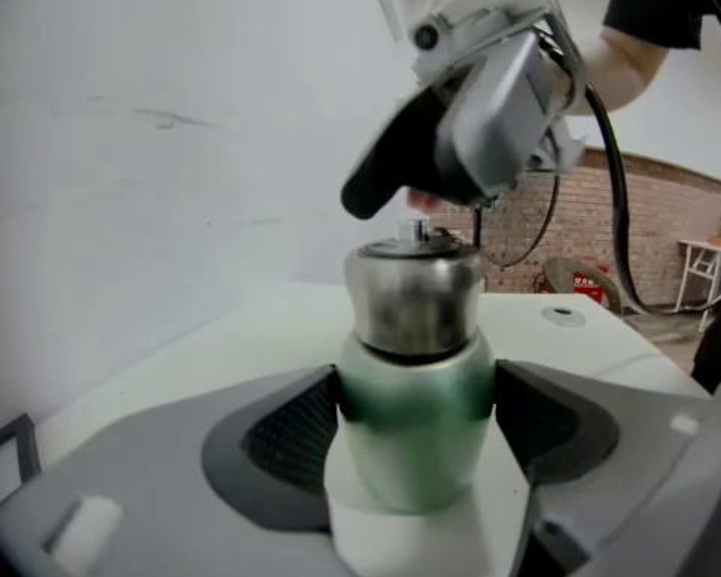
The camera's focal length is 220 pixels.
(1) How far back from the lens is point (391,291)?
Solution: 3.1 inches
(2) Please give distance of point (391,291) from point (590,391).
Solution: 3.3 inches
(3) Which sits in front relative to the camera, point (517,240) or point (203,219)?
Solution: point (203,219)
